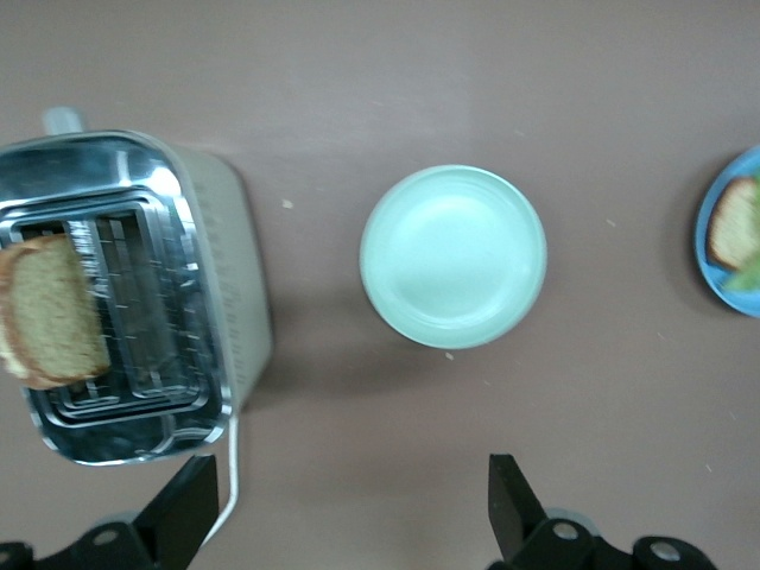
> How far must the fingertips go to be at the toaster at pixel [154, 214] in centimeters?
roughly 24.7 cm
